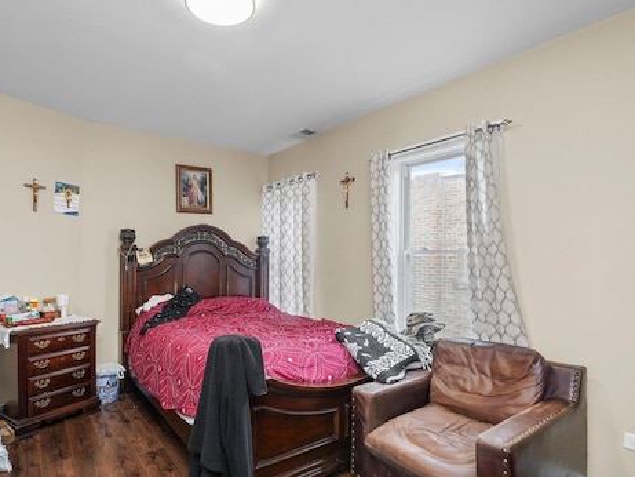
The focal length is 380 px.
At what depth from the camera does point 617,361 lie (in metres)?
2.15

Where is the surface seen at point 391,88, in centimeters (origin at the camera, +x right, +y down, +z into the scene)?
(58, -119, 311)

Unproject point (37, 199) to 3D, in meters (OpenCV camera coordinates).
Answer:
(-2.51, -0.35, 3.20)

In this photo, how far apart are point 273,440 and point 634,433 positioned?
1.92 meters

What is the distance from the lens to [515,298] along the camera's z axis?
2.49 m

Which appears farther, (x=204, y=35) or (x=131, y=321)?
(x=131, y=321)

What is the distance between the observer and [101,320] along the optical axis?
11.4ft

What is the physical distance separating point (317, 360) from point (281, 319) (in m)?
1.41

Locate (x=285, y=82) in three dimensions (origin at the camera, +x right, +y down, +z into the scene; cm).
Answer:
(-26, -120, 294)

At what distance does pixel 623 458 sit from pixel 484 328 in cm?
93

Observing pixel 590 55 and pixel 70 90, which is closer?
pixel 590 55

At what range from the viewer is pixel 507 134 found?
2.64 meters

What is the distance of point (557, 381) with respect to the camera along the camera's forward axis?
85.7 inches

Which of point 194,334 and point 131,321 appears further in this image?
point 131,321

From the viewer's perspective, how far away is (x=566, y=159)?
2.38m

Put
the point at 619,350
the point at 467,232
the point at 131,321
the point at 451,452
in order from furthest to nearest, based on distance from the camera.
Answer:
the point at 131,321, the point at 467,232, the point at 619,350, the point at 451,452

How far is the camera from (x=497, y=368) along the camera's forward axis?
7.41 feet

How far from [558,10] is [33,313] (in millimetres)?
4183

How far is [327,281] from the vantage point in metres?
3.99

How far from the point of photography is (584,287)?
229 centimetres

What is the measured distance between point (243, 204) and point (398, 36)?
2.89m

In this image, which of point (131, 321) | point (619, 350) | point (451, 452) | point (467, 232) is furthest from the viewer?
point (131, 321)

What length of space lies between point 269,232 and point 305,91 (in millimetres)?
2032
